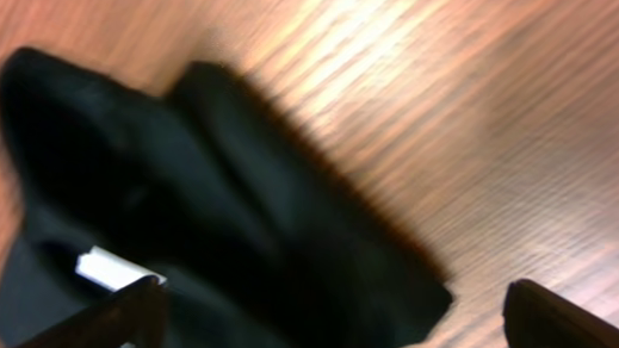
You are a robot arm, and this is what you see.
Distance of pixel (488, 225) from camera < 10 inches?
yes

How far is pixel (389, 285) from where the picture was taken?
7.1 inches, roughly.

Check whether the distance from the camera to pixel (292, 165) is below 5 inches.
no

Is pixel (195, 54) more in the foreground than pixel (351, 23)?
no

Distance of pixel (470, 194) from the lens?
It's roughly 6.6 inches from the lens.

